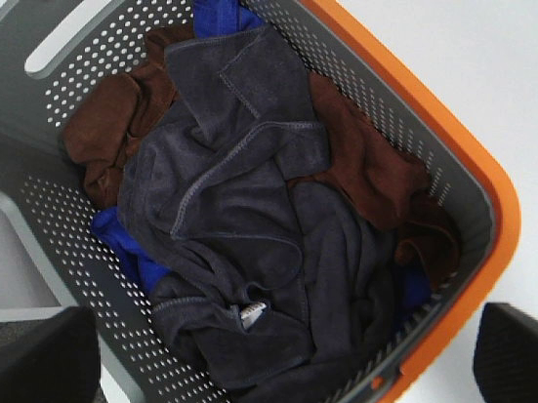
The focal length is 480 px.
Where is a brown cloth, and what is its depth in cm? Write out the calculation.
Position in the image: (103, 134)
Edges: (85, 176), (169, 26)
Size in the image = √((169 − 85)² + (176 − 26)²) = 172 px
Actual size ≈ 16.5 cm
Depth = focal length × actual size ÷ size in the image = 480 × 16.5 ÷ 172 = 46.0 cm
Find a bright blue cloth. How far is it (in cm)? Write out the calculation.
Position in the image: (138, 265)
Edges: (97, 213), (155, 282)
Size in the image = √((155 − 97)² + (282 − 213)²) = 90 px
Actual size ≈ 8.6 cm
Depth = focal length × actual size ÷ size in the image = 480 × 8.6 ÷ 90 = 45.9 cm
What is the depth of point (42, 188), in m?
0.416
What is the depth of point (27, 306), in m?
0.509
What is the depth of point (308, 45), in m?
0.387
